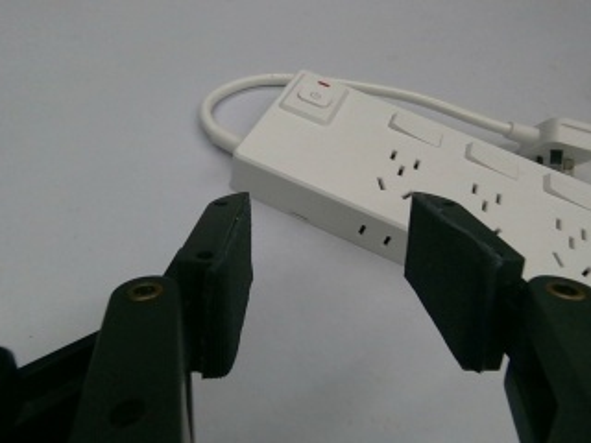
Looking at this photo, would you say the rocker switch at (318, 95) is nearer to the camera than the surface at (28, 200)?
no
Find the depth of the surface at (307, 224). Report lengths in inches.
The depth is 8 inches.
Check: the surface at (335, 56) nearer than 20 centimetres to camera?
no
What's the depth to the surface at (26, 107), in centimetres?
22 centimetres.
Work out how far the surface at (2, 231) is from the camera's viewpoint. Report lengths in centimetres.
Roughly 17 centimetres from the viewpoint.
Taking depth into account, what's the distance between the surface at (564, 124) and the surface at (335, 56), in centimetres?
I get 16 centimetres.
